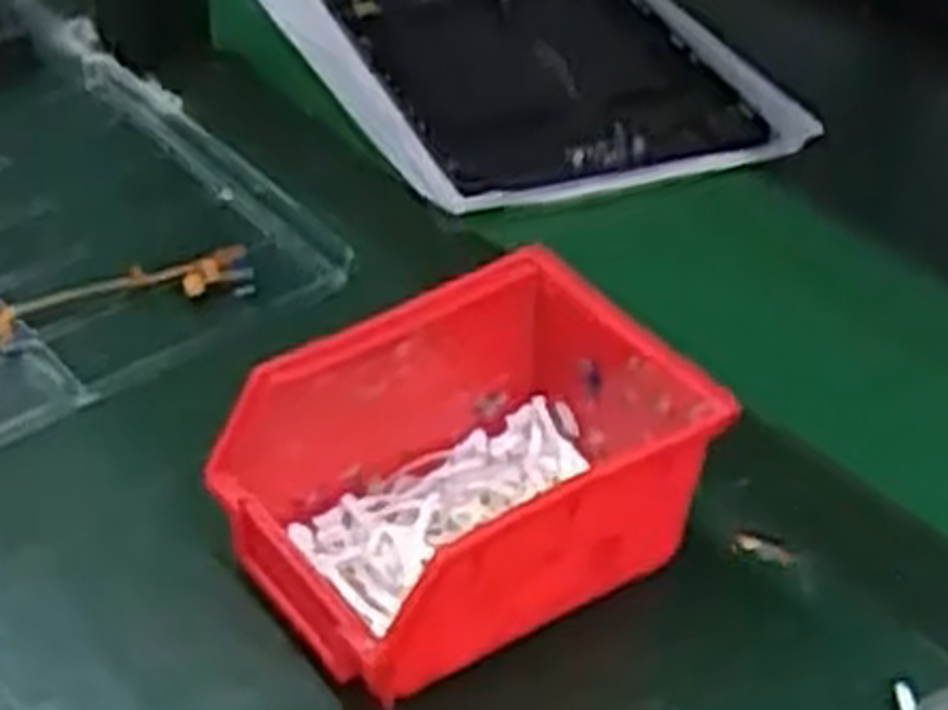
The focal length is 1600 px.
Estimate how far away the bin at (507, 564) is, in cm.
53.6
